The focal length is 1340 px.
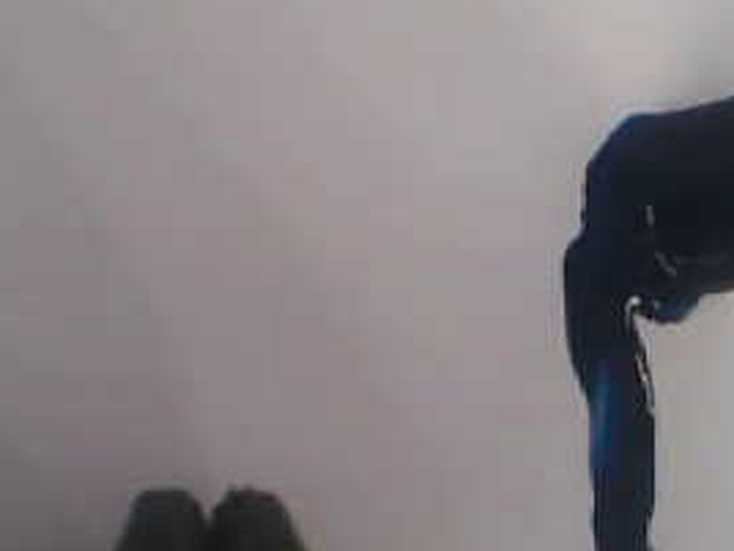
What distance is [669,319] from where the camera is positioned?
163 millimetres

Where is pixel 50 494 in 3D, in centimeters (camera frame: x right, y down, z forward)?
(-2.9, 2.0, 12.2)

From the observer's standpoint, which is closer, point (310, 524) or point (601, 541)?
point (310, 524)

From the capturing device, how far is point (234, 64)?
133 mm

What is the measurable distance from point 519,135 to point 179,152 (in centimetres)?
4.1

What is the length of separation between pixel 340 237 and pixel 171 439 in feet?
0.09

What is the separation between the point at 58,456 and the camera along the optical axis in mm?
123

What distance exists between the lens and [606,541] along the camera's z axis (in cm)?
15.8

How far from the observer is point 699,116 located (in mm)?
165

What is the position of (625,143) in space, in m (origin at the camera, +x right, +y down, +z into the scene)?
(0.029, -0.015, 0.160)

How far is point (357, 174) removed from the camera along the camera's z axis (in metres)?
0.14

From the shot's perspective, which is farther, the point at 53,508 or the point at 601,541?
the point at 601,541

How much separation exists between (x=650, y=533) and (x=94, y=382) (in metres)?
0.07

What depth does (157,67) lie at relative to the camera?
0.13 m

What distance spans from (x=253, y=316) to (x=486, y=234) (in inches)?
1.18

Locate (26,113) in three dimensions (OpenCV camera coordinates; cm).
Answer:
(-3.1, -1.5, 12.2)

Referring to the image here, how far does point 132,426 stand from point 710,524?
0.07 meters

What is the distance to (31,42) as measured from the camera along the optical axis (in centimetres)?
12.2

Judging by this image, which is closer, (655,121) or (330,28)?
(330,28)

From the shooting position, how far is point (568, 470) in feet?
0.51
